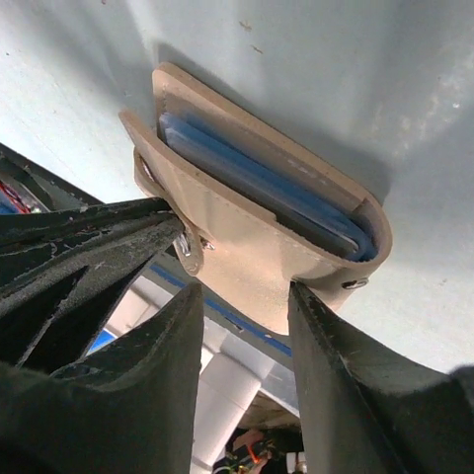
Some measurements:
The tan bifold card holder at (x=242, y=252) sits 2.4 cm from the gripper's fingertips.
